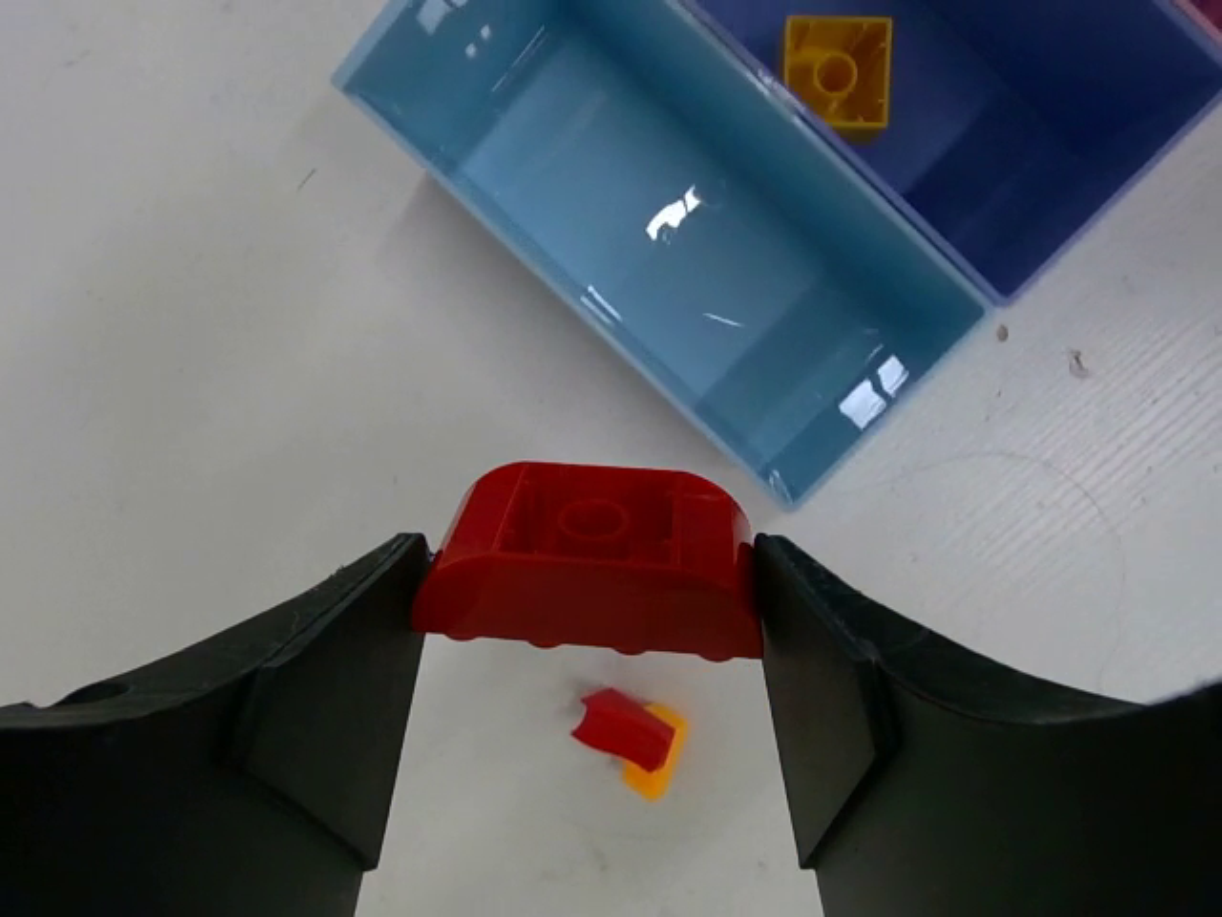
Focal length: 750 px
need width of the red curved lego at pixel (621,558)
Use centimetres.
about 3.4 centimetres
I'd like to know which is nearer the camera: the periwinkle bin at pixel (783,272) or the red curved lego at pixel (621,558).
the red curved lego
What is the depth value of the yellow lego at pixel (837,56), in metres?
about 0.221 metres
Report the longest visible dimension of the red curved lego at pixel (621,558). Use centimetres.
about 5.4 centimetres
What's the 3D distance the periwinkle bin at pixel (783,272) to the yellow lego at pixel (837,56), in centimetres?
about 6.6 centimetres
